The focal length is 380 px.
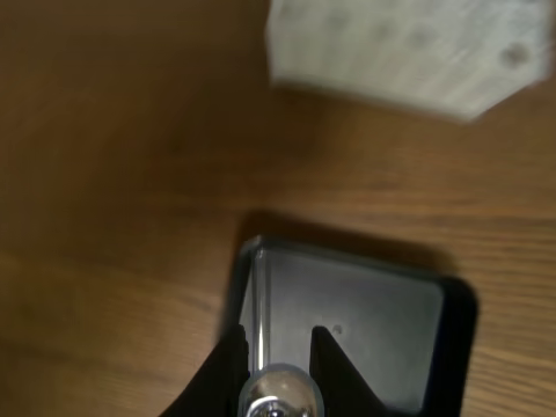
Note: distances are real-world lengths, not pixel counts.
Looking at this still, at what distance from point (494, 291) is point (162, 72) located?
345 mm

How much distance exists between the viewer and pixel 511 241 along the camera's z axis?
322 millimetres

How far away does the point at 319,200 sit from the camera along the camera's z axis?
0.33 meters

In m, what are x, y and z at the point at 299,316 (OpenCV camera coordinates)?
(0.018, 0.090, 0.313)

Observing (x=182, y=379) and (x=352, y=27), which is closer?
(x=352, y=27)

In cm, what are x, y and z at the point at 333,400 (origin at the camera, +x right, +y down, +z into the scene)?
(0.9, 3.2, 6.3)

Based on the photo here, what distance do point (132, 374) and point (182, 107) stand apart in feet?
0.77

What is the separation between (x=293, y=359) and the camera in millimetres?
309

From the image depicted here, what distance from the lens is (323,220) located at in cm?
32.3

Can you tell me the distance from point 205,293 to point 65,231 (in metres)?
0.13

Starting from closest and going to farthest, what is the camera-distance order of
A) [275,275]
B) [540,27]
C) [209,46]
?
[540,27], [275,275], [209,46]

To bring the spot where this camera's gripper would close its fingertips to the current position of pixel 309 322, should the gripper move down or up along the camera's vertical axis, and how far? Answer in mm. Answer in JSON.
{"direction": "down", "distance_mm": 59}

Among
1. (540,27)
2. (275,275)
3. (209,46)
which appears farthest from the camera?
(209,46)

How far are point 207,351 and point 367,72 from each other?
0.864 ft

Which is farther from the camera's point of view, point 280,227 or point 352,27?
point 280,227

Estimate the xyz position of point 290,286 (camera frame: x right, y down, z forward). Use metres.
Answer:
(0.010, 0.065, 0.314)

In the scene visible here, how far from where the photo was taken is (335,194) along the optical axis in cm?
32.5

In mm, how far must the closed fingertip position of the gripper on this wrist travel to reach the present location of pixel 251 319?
223

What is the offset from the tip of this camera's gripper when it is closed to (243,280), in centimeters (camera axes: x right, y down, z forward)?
(-2.8, 2.5, 21.8)

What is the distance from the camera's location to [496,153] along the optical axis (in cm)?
32.7

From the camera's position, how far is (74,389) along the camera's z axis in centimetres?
31.4

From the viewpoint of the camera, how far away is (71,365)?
31.5 cm

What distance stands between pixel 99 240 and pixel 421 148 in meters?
0.29

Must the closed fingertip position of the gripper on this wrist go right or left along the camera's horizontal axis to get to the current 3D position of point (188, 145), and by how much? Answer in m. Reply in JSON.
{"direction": "left", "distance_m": 0.078}

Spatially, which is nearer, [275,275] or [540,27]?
[540,27]

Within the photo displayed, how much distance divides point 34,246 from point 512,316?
0.42m

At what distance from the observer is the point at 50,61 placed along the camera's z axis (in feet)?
1.10
